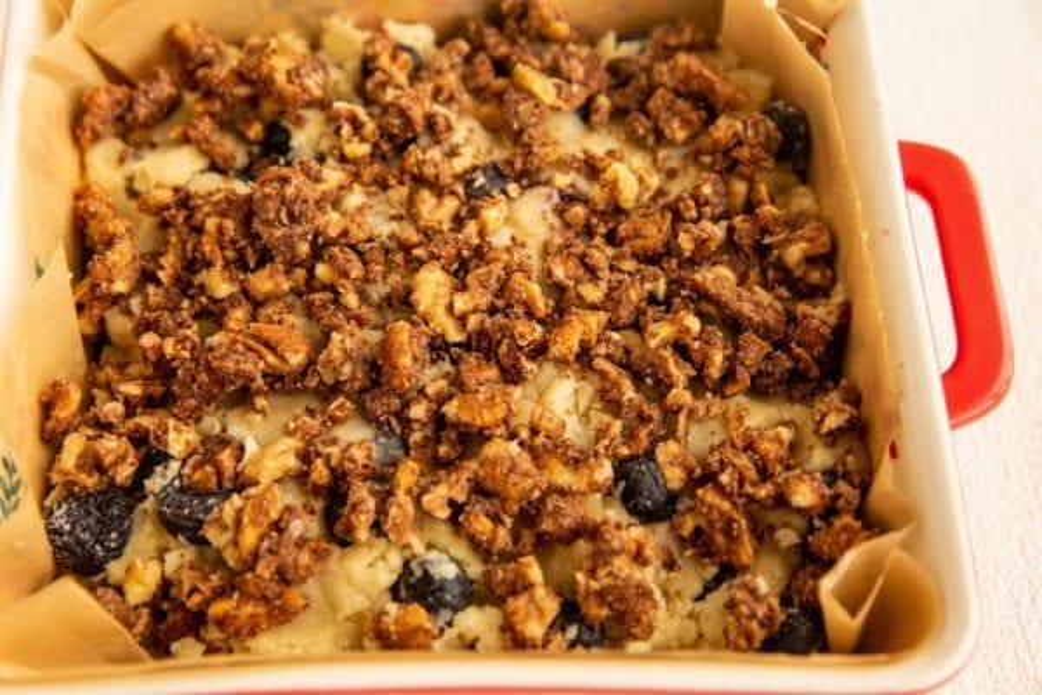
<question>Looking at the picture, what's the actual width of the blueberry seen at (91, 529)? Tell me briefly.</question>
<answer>Edge to edge, the blueberry seen at (91, 529) spans 1.8 cm.</answer>
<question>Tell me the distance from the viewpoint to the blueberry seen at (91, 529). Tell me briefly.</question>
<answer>The z-distance from the camera to the blueberry seen at (91, 529) is 45.7 cm.</answer>
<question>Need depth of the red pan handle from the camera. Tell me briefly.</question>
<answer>Along the camera's viewing axis, the red pan handle is 47.4 cm out.</answer>
